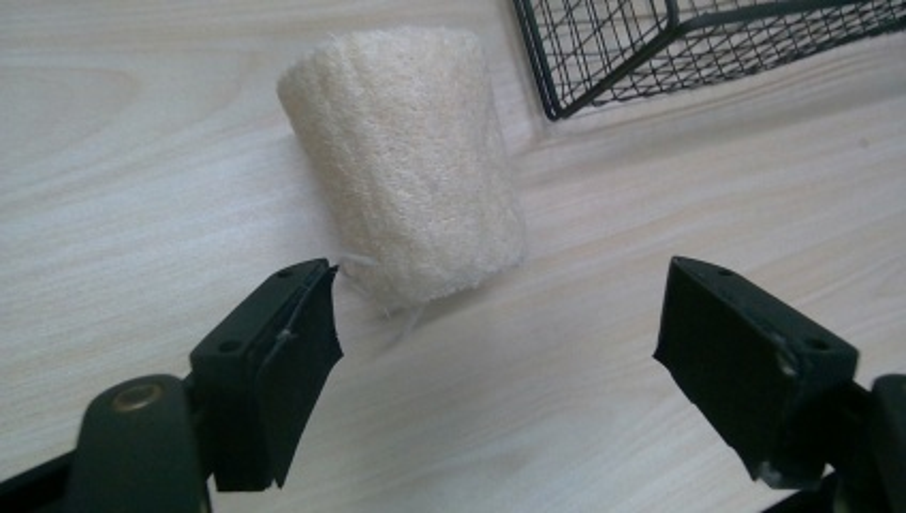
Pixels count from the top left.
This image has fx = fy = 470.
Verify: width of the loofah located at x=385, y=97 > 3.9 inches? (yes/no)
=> no
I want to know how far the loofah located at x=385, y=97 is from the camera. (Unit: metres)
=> roughly 0.121 metres
